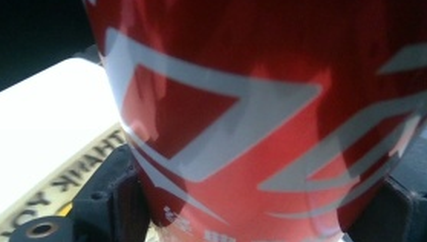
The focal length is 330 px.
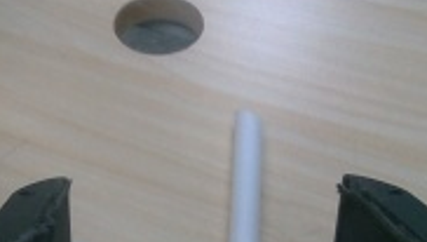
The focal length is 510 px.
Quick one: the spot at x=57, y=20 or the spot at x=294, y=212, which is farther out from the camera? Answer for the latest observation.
the spot at x=57, y=20
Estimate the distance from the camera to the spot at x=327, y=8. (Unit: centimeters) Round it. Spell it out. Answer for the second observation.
thirty-one centimetres
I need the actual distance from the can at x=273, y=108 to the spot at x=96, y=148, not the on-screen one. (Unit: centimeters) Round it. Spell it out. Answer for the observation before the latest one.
twenty-two centimetres
